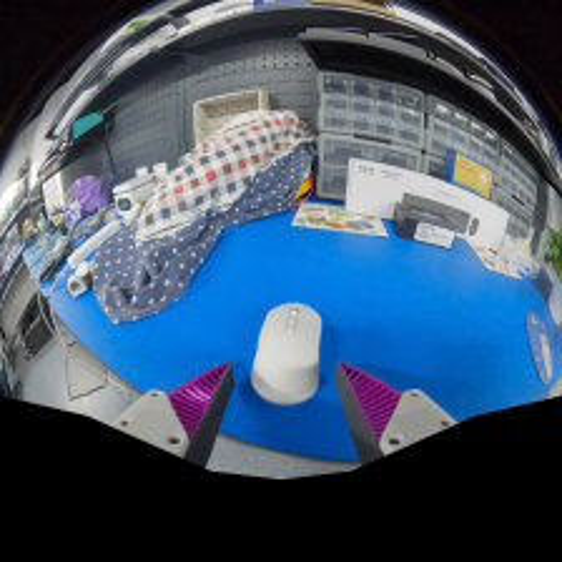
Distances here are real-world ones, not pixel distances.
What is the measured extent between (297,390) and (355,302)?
5.86 inches

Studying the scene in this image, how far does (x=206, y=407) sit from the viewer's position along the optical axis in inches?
3.70

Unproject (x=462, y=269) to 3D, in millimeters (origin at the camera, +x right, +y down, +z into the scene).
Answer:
(376, -22, 335)

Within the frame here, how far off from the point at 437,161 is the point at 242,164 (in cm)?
49.8

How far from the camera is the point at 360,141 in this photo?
44.5 centimetres

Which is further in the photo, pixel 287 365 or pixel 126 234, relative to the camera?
pixel 126 234

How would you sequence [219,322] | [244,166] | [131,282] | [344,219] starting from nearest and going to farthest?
[219,322] → [131,282] → [244,166] → [344,219]

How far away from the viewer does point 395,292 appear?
291 mm

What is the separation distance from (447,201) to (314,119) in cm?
47.8

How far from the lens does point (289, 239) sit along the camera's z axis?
40.9cm

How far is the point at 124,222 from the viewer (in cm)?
51.2

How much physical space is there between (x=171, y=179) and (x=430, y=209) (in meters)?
0.598

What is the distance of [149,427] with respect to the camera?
6.4cm

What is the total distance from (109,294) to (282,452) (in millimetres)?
304

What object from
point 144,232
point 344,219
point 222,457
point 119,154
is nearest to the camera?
point 144,232

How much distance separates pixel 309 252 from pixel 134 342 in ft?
1.006

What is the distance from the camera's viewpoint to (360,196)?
47.8cm

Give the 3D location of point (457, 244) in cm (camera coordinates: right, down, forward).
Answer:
(45.0, -9.1, 41.7)

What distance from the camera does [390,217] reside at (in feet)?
1.590

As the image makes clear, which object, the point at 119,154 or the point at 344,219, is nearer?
the point at 344,219

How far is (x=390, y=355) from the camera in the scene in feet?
0.701

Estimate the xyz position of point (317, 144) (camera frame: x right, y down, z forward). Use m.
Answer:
(0.095, -0.360, 0.496)

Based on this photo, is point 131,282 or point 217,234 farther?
point 217,234
